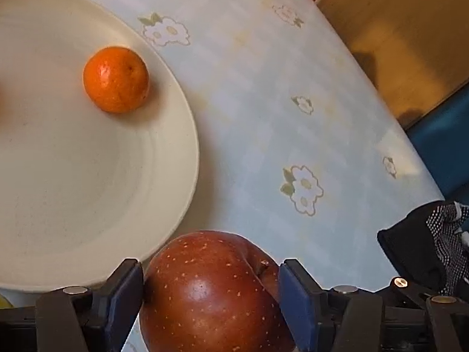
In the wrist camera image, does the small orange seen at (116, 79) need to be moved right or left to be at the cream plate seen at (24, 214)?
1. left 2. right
1
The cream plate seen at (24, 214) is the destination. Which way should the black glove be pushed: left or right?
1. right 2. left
2
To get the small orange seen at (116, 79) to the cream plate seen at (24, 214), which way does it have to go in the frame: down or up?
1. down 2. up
1
